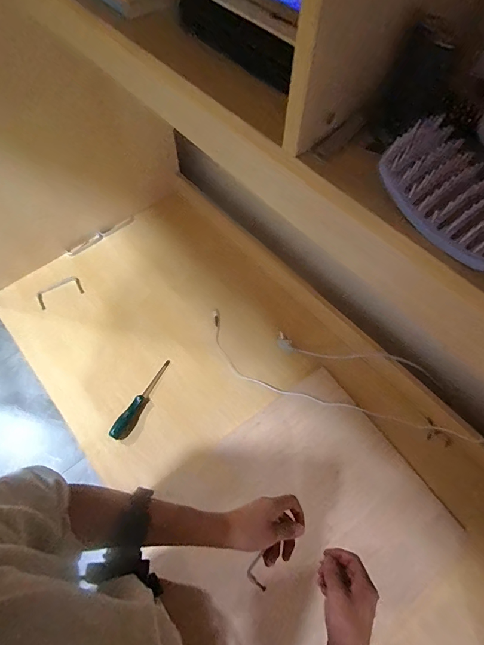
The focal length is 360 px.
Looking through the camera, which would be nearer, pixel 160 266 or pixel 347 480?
pixel 347 480

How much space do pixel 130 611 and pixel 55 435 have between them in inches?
52.40

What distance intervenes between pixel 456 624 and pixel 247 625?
1.126 feet

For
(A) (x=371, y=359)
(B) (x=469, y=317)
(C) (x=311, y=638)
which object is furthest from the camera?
(A) (x=371, y=359)

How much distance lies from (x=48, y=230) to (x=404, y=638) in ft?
4.128

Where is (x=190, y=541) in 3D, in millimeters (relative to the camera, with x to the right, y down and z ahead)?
(-65, 276, 459)

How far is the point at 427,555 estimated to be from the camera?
0.644 m

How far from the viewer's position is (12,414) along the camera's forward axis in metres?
1.477

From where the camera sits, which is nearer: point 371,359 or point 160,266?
point 371,359

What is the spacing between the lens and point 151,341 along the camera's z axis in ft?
2.740

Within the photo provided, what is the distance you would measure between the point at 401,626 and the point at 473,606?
125 millimetres

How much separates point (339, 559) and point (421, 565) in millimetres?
252

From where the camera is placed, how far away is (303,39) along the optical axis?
0.251 metres

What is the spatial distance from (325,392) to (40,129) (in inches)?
36.50

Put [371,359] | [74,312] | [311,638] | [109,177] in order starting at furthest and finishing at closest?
[109,177]
[74,312]
[371,359]
[311,638]

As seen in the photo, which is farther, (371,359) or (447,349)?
(371,359)

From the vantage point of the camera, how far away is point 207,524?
1.506 feet

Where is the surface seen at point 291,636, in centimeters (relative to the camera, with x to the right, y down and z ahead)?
(7.9, 50.3, 58.4)

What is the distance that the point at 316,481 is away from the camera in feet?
2.258

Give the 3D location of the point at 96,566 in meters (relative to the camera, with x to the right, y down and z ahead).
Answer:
(-0.167, 0.281, 0.420)

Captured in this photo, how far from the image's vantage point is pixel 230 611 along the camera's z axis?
60.0 centimetres

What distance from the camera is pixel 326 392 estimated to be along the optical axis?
776 millimetres

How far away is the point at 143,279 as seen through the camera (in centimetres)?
91.5
